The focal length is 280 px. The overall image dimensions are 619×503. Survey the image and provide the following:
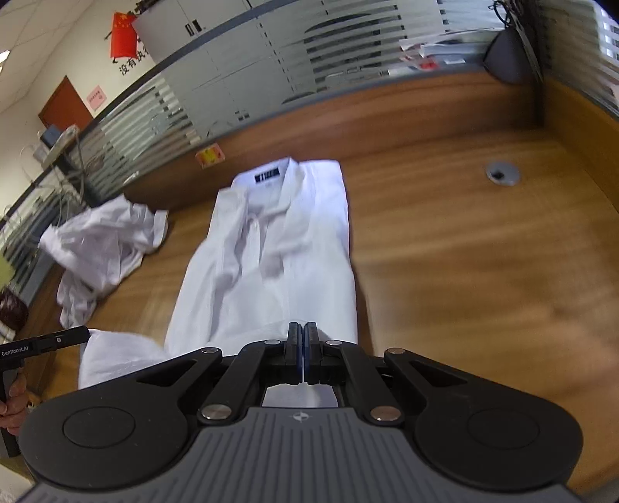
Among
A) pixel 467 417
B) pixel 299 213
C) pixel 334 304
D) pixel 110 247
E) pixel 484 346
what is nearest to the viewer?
pixel 467 417

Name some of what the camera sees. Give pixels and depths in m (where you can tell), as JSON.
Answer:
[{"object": "partition", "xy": [387, 105], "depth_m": 0.459}, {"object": "desk", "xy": [464, 248], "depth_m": 0.330}, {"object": "crumpled garment", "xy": [105, 248], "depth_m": 0.625}, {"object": "cable grommet", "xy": [502, 172]}, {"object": "shirt", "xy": [279, 248], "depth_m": 0.427}]

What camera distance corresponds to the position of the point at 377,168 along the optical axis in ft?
1.633

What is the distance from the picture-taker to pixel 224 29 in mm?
381

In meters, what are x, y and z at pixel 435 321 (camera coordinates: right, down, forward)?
(0.157, 0.069, 0.292)

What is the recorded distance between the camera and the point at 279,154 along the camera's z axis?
1.909 feet

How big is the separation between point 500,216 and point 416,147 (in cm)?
23.0

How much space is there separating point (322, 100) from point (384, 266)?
0.330 meters

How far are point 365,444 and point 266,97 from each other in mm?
565

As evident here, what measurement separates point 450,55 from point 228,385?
543mm

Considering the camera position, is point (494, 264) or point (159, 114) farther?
point (159, 114)

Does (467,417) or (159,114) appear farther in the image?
(159,114)

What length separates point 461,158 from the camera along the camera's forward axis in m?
0.427

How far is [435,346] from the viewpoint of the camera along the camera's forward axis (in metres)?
0.276

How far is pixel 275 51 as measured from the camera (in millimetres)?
412

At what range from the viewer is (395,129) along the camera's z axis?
1.620 ft

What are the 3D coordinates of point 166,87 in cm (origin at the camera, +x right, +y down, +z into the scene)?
(-26.8, -36.0, 48.6)

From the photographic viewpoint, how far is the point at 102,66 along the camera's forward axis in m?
2.169
